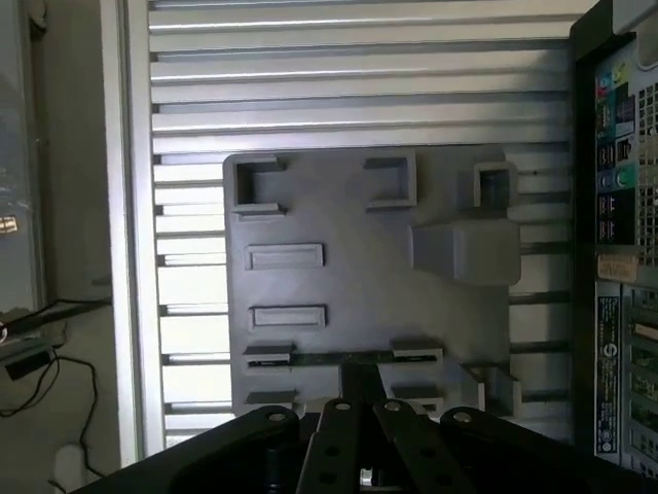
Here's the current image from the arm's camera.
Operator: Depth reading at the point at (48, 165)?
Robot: 116.2 centimetres
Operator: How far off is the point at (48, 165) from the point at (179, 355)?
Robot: 113.5 centimetres
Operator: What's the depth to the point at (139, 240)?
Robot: 32.2 centimetres
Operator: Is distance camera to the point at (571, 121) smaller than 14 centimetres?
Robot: no
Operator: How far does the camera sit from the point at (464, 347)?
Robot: 31.3 centimetres
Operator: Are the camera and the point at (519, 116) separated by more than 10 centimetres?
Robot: yes
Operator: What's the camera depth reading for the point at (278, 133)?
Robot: 31.8 centimetres
